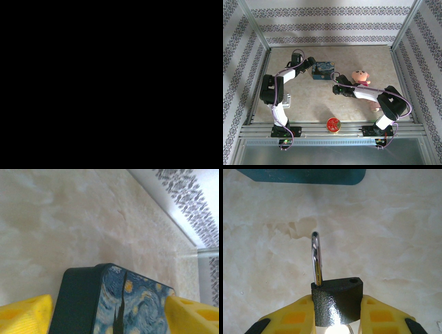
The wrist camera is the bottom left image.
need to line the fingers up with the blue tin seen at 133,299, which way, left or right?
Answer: Right, no doubt.
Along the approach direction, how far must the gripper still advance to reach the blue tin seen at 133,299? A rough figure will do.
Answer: I'd say 4cm.
